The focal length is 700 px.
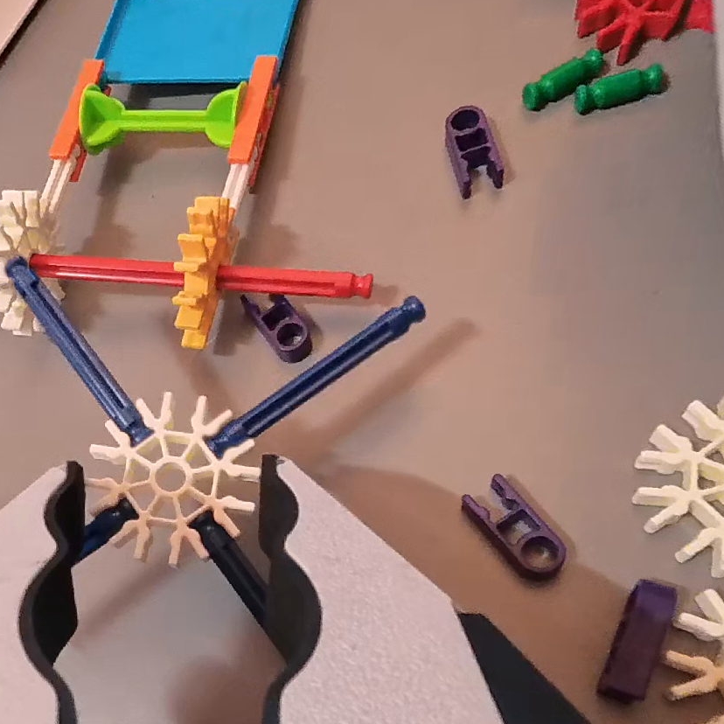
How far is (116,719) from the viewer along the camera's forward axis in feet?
0.472

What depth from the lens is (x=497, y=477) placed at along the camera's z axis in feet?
0.532

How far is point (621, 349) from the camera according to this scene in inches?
7.14

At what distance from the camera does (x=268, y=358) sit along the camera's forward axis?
19.1 cm

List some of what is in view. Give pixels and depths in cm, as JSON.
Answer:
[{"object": "colourful rod model", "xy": [196, 38], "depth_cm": 24.2}, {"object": "red connector", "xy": [632, 7], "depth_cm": 22.1}, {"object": "red axle", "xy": [123, 270], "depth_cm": 18.9}, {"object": "cream snowflake connector", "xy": [173, 484], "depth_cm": 14.9}]

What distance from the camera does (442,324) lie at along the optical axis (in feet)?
0.623

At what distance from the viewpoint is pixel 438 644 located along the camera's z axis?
0.287 feet
